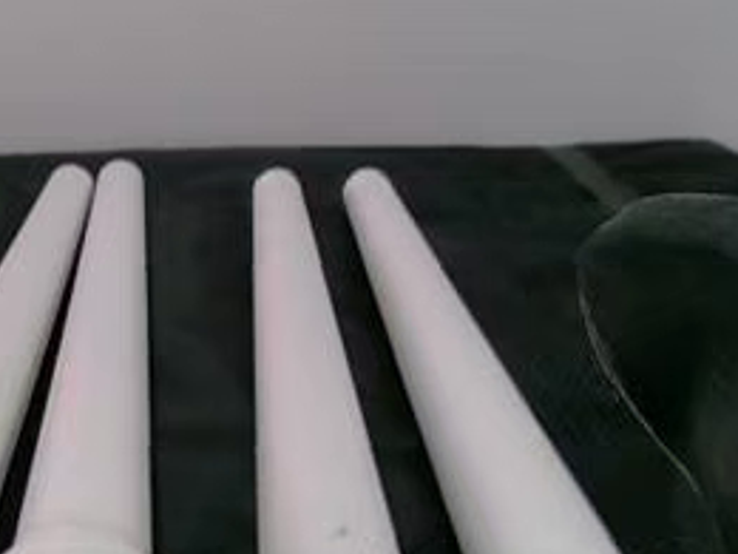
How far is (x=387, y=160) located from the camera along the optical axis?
2.153ft

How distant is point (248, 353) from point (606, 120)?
0.344 m

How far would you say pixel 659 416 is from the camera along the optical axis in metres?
0.099

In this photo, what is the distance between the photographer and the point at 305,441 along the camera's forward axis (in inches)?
12.55

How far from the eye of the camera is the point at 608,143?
70.1 cm

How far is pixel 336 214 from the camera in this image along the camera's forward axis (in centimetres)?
57.4

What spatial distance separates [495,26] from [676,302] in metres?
0.595

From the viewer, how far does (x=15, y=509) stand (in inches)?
12.97

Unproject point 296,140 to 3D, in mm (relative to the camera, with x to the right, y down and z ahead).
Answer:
(-42, -80, 669)

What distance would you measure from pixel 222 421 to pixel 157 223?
0.193 meters

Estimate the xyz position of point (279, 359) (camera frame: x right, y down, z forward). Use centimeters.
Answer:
(-2.9, 2.6, 36.9)

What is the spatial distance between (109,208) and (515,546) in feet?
0.945

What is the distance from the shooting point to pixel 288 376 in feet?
1.168

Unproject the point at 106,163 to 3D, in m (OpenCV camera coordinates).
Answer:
(-0.146, -0.064, 0.630)

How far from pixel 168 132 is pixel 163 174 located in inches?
1.70

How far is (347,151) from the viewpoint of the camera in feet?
2.170

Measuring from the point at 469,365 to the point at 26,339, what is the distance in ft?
0.486

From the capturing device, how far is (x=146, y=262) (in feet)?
1.665
